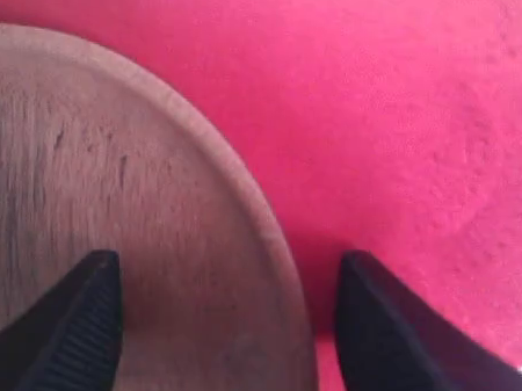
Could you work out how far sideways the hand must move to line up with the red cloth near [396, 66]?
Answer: Right: 0.033 m.
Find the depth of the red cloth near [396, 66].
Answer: 0.116 m.
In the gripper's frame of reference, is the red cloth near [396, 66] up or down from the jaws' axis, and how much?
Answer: Up: 0.046 m.
